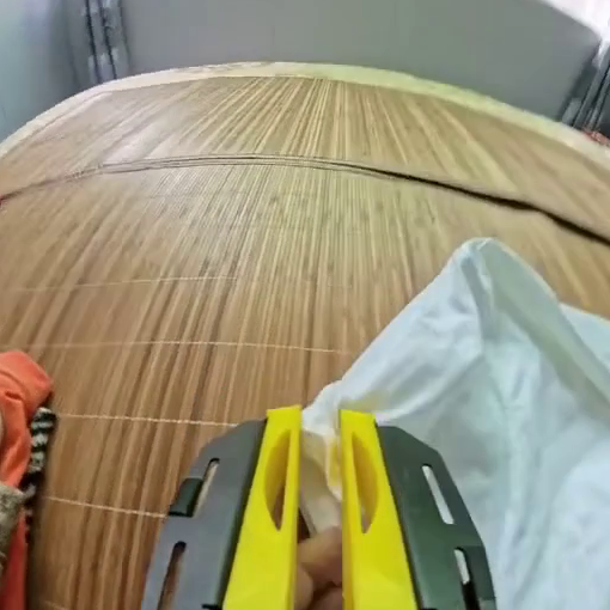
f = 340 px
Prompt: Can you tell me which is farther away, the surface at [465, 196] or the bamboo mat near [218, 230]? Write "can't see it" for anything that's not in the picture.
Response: Farther: the surface at [465, 196]

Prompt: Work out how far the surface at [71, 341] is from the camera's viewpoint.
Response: Roughly 27.0 cm.

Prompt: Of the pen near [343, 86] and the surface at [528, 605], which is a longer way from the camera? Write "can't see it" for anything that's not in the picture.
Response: can't see it

